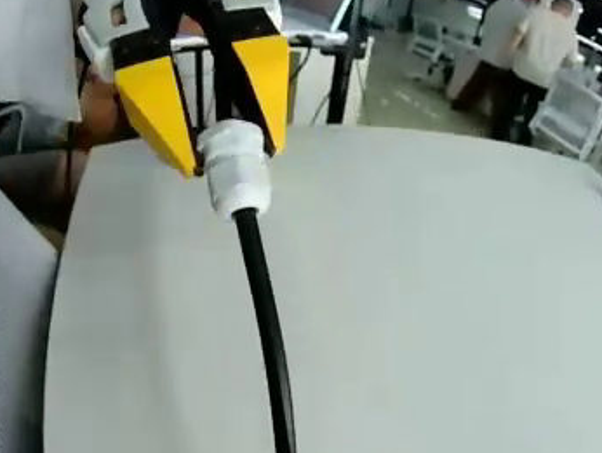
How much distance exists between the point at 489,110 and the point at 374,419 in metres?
3.66

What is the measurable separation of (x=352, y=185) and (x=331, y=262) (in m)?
0.14

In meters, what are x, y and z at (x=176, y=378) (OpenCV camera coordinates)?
(-0.079, 0.094, 0.209)

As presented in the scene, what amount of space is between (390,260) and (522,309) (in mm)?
143

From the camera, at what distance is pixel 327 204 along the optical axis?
38.7 centimetres

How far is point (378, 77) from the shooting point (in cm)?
383.3

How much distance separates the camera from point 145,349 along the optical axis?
223 mm

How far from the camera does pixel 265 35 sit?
0.13 meters

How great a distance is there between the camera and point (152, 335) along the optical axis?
23.3 centimetres

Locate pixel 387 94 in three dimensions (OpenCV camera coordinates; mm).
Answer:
(839, -1315, 3408)

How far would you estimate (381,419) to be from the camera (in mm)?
206

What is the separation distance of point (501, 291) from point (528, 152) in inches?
21.72

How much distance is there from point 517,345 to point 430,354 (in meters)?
0.10

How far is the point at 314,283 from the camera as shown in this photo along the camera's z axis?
0.29m

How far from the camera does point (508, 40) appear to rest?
8.705 feet

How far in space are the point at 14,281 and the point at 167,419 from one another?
0.17m

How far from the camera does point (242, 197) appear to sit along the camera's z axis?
0.352 ft

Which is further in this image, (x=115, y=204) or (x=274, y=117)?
(x=115, y=204)

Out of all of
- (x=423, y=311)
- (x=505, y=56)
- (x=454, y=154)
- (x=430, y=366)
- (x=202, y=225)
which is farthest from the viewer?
(x=505, y=56)

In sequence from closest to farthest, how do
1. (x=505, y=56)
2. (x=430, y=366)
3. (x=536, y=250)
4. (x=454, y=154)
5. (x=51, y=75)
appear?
1. (x=51, y=75)
2. (x=430, y=366)
3. (x=536, y=250)
4. (x=454, y=154)
5. (x=505, y=56)

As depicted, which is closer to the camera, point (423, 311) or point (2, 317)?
point (2, 317)

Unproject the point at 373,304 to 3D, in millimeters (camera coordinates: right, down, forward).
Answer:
(58, 60, 284)
